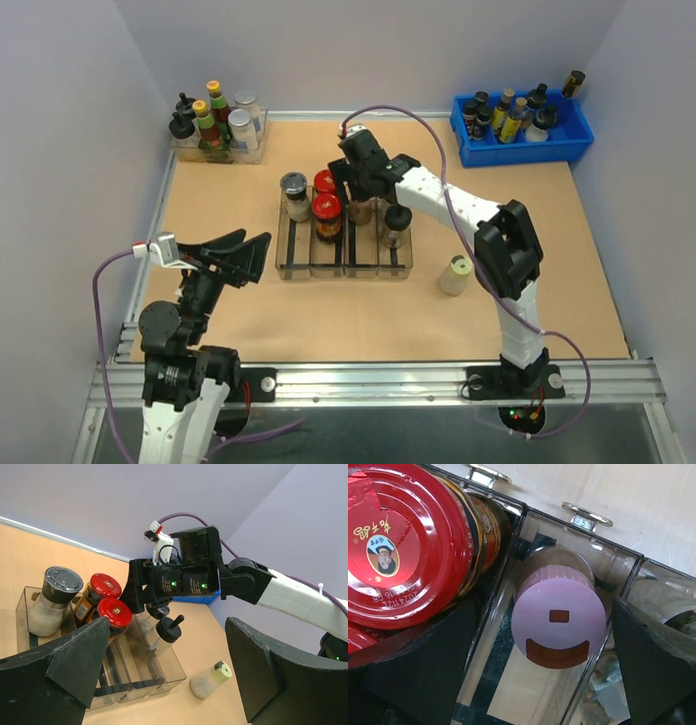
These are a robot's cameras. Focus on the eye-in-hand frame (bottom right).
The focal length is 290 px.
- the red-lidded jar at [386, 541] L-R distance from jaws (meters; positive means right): -0.054
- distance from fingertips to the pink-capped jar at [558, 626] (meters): 0.017
